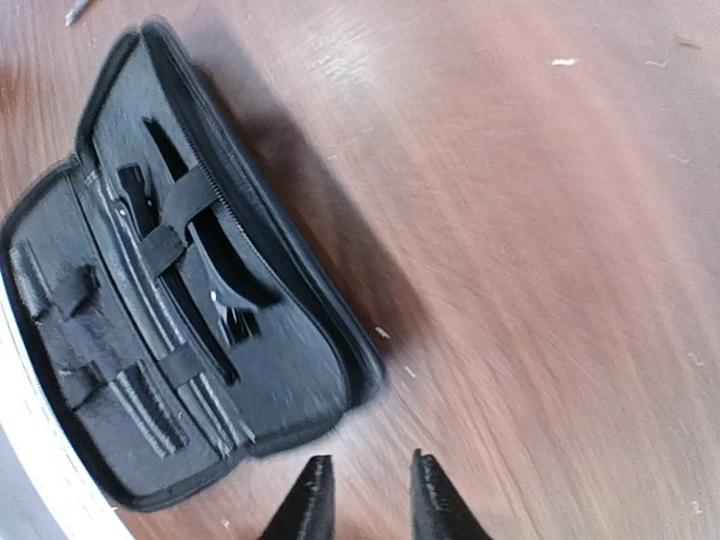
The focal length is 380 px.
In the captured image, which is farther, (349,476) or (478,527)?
(349,476)

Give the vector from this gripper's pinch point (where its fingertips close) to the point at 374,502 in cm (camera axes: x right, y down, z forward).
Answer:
(0.3, 6.9, 8.3)

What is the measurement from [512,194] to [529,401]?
9.3 cm

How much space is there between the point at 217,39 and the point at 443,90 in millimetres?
126

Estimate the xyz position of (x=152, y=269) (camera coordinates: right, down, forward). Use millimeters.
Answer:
(-101, 1, 162)

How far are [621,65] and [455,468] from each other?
0.212m

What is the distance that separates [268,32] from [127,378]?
0.666 ft

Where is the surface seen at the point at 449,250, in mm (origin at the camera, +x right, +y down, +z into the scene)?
(35, -7, 159)

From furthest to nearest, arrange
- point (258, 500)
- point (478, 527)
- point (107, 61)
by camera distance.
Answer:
point (258, 500) > point (107, 61) > point (478, 527)

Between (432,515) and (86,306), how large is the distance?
0.720 feet

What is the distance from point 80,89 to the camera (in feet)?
0.638

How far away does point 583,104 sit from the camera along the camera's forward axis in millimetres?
143

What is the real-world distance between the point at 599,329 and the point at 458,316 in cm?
6.7

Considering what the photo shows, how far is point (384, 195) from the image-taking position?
0.163m

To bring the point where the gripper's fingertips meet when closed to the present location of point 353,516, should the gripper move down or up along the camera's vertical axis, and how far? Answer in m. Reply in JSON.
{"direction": "down", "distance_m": 0.081}

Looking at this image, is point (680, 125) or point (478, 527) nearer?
point (478, 527)

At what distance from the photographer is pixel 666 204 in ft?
0.454

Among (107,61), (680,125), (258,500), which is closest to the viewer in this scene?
(680,125)

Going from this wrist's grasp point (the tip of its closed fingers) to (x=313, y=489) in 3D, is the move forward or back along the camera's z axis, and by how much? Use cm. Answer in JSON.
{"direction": "back", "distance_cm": 1.9}

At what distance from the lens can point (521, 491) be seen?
0.160m

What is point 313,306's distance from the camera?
13.4cm

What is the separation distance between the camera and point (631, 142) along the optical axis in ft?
0.458

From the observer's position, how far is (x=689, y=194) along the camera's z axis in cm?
13.5

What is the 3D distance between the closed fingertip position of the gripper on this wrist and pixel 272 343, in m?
0.073

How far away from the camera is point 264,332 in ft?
0.489

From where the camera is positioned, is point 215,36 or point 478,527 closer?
point 478,527

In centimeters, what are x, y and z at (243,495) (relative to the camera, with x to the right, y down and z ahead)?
(-7.2, 13.4, 19.0)
